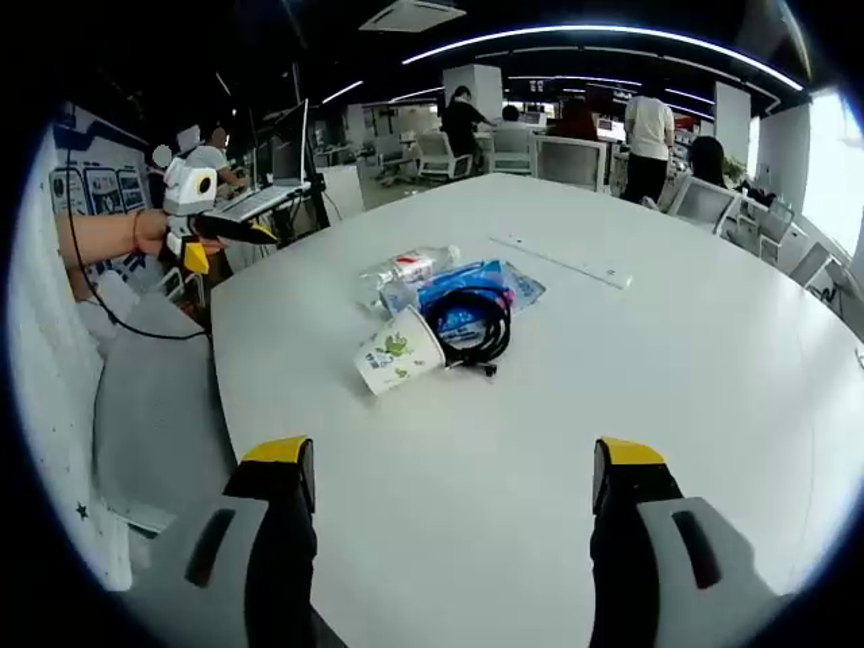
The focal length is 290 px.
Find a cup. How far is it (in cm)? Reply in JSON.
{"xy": [402, 351], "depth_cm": 27.3}
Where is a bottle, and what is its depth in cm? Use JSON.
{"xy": [419, 263], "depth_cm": 42.0}
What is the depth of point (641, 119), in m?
1.577
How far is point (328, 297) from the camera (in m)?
0.459
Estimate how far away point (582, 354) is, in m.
0.314
